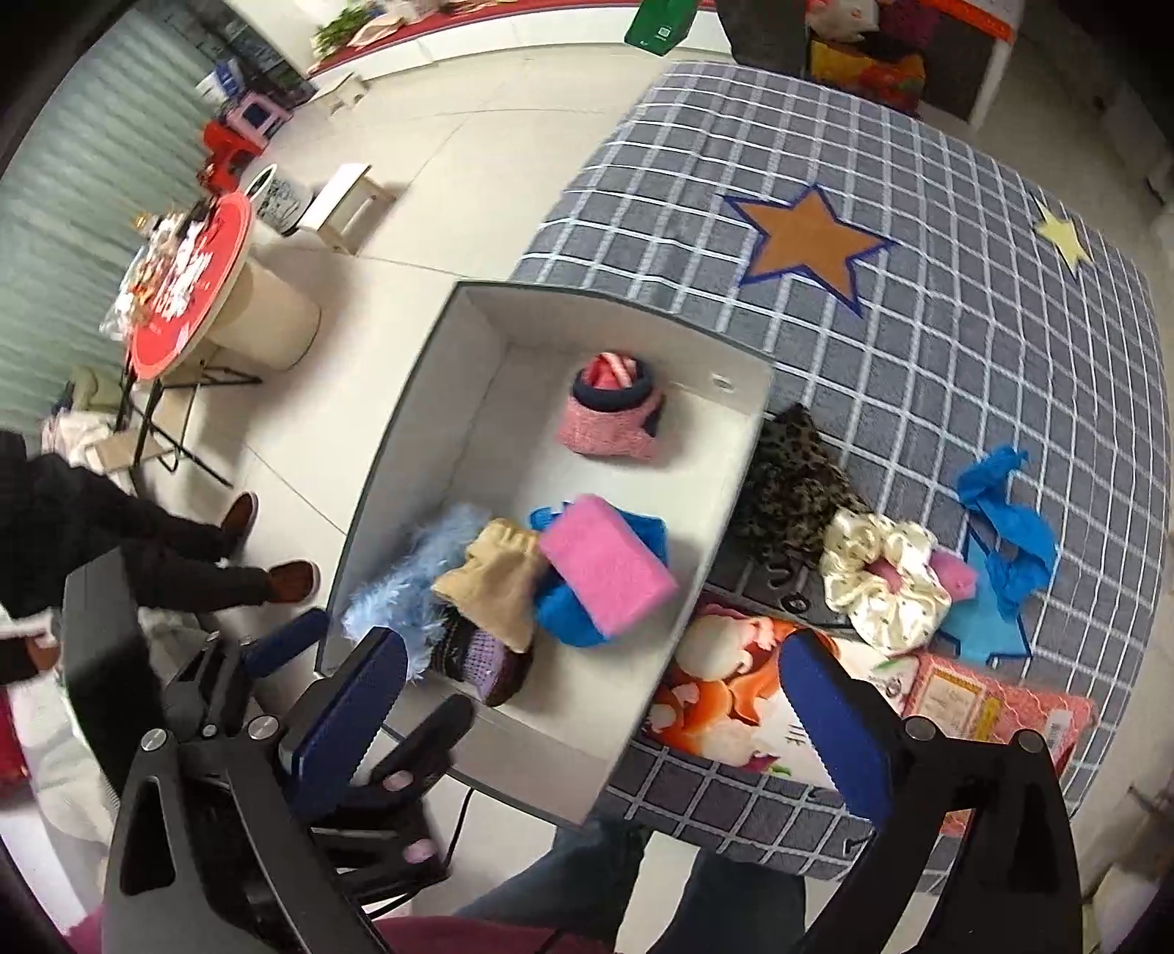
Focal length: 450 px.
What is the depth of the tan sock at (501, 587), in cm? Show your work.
Actual size: about 6.5 cm
Endpoints: (474, 624), (538, 537)
Size in the image = sqrt((538 - 474)^2 + (624 - 537)^2) = 108 px
Distance from the camera = focal length * actual size / size in the image = 450 * 6.5 / 108 = 27.1 cm
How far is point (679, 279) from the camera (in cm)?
32.8
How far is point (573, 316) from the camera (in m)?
0.269
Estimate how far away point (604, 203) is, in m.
0.344
